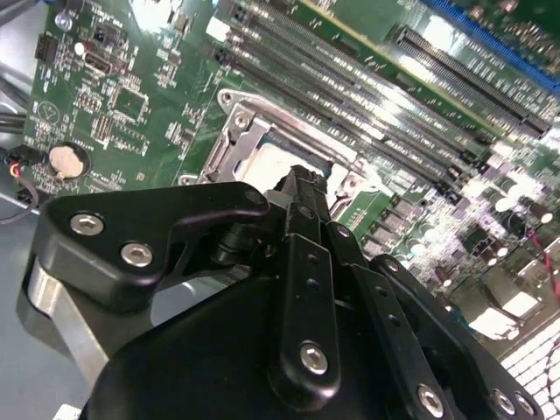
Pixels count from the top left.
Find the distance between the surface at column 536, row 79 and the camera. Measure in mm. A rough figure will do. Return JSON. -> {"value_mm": 163}
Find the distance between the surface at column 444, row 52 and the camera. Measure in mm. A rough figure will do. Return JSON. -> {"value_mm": 160}
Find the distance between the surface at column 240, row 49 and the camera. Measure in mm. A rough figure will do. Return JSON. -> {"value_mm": 168}
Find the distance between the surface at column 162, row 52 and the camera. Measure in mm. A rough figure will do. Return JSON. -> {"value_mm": 175}
